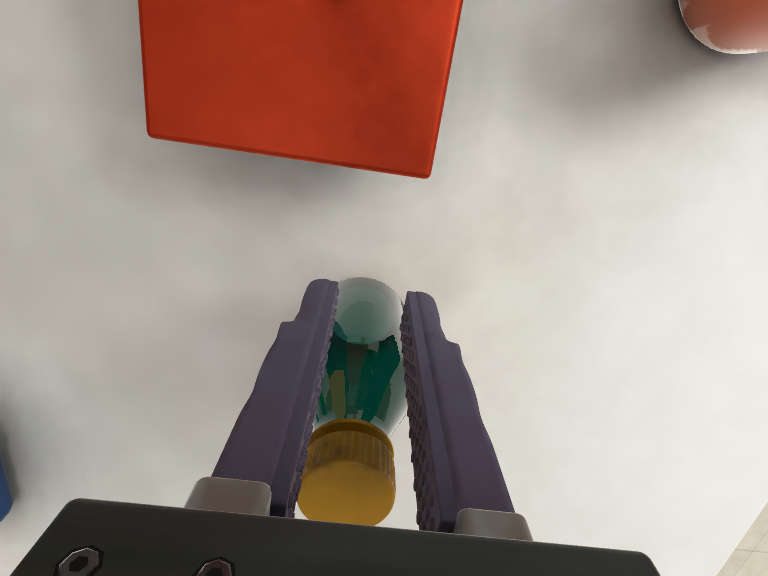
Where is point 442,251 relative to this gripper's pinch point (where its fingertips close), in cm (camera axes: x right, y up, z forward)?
(3.4, 2.4, 3.9)

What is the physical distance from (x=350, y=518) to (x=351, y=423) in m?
0.026

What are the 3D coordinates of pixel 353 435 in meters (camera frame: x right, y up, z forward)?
(-0.009, -0.042, 0.122)

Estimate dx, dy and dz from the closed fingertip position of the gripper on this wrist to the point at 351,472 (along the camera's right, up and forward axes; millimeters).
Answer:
(-3, -43, -54)

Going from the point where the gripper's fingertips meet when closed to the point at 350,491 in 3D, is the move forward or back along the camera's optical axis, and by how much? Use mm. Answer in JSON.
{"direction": "back", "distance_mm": 52}

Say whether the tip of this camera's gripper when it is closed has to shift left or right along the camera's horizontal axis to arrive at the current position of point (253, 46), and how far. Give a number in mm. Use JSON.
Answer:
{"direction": "left", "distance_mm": 32}

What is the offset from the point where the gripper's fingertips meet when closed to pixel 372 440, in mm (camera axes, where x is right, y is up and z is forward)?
(2, -37, -46)

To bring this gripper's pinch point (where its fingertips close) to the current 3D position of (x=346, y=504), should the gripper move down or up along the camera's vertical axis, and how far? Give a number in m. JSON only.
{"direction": "down", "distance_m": 0.054}

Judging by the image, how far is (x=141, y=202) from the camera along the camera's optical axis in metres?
0.196

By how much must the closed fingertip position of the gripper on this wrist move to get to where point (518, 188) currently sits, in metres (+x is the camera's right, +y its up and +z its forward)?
(0.067, 0.052, 0.027)

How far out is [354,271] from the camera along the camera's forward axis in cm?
21.0

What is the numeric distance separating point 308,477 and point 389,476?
22 millimetres

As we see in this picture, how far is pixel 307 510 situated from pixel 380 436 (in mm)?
28

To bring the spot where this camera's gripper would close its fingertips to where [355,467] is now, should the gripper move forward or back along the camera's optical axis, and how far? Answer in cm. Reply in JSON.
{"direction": "back", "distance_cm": 5.5}

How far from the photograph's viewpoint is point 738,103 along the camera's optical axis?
0.182 metres

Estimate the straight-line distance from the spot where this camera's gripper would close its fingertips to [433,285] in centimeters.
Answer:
5.5

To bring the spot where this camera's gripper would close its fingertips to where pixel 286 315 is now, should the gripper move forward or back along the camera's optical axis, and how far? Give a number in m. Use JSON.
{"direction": "forward", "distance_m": 0.052}

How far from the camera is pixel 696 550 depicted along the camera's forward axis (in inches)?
11.59

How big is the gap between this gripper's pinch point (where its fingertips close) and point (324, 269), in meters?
0.051

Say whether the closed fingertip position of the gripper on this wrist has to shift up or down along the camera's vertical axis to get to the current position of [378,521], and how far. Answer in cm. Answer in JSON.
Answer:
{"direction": "down", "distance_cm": 6.0}
